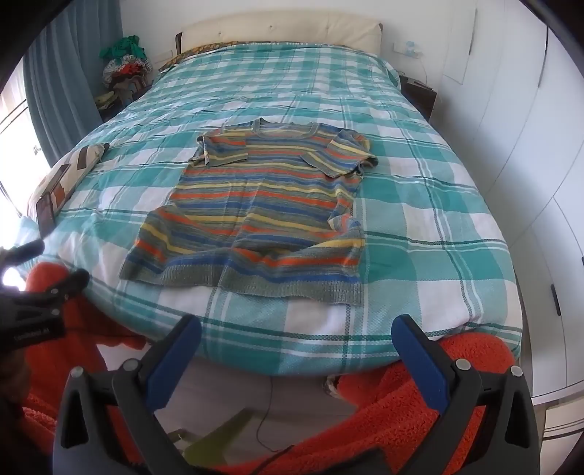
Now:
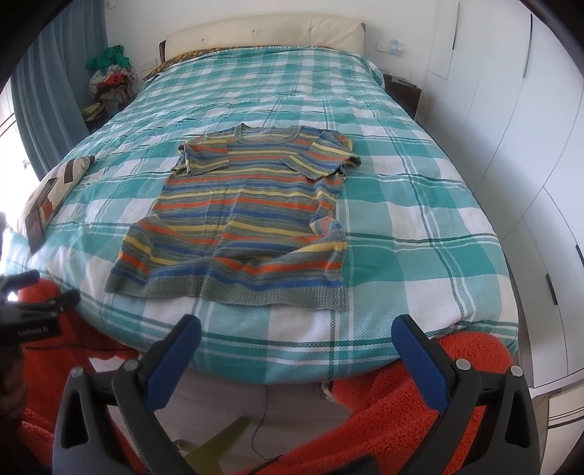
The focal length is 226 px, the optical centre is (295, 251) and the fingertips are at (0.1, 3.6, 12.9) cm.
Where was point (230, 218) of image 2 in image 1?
[250, 211]
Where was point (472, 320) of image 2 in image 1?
[480, 323]
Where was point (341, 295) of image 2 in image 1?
[357, 290]
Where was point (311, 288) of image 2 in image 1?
[328, 283]
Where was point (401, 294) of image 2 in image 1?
[414, 292]
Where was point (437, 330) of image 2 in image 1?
[446, 329]
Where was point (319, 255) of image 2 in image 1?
[338, 250]
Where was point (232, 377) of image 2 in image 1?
[245, 367]
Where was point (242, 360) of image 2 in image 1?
[257, 350]
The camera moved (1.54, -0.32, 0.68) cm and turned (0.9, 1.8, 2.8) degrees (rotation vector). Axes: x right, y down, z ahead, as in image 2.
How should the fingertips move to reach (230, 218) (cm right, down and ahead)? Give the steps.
In image 1: (250, 211)
Lens distortion: too large to triangulate
Depth ≈ 35.3 cm
Right of the camera ≈ -10.5 cm
Down from the camera ≈ -5.3 cm
From the fingertips = (right, down, depth) - fingertips = (-10.5, -5.3, 35.3) - (0.1, 3.6, 12.9) = (-10.6, -8.9, 22.4) cm
Is that point where the fingertips would close? no
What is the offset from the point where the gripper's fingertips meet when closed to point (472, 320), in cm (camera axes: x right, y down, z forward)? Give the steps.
In image 1: (480, 323)
Lens distortion: too large to triangulate
Depth ≈ 22.3 cm
Right of the camera ≈ 24.0 cm
Down from the camera ≈ 9.4 cm
From the fingertips = (right, down, depth) - fingertips = (24.0, 9.4, 22.3) - (0.1, 3.6, 12.9) = (23.9, 5.8, 9.4) cm
Is that point where the fingertips would close? no
